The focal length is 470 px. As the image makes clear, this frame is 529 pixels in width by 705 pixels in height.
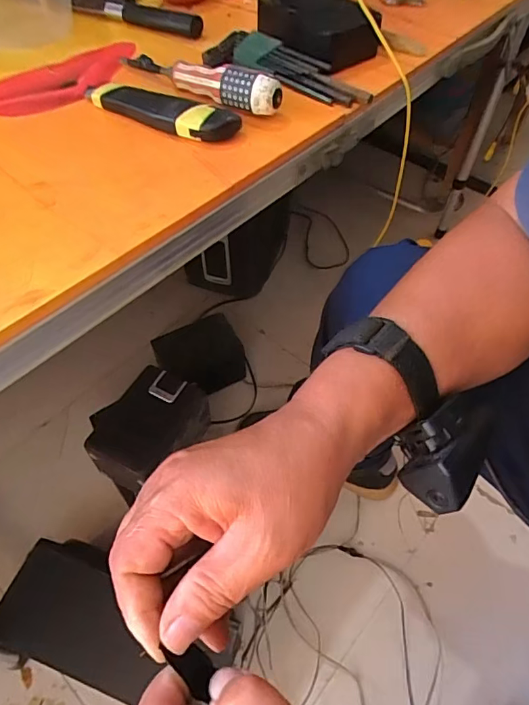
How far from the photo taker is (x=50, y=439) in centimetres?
80.3

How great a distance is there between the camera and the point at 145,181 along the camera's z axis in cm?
36.5

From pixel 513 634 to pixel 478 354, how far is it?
58.8cm

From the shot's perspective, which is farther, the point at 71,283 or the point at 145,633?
the point at 71,283

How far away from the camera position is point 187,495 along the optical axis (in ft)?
0.68

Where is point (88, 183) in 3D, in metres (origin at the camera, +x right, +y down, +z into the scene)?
(-0.138, -0.133, 0.368)

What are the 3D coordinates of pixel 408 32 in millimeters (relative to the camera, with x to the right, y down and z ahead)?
(165, -367, 537)

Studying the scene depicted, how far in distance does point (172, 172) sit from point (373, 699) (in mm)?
672

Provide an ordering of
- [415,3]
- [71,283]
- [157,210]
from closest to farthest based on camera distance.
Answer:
[71,283]
[157,210]
[415,3]

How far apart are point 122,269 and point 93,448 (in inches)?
12.78

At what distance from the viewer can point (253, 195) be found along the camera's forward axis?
39.1 centimetres

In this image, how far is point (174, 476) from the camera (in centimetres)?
21.4

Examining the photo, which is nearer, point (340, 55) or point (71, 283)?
point (71, 283)

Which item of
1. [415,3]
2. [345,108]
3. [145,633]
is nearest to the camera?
[145,633]

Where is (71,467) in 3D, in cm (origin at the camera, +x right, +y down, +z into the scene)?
(-31.9, 18.9, 77.4)

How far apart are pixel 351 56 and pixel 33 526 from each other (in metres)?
0.77

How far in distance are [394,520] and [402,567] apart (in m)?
0.07

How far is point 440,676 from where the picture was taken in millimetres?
626

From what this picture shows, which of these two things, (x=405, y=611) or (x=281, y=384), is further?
(x=281, y=384)

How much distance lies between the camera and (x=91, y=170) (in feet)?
1.23

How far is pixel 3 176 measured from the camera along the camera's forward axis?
0.36 meters

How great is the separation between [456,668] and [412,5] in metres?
0.85

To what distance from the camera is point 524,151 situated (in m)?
1.45
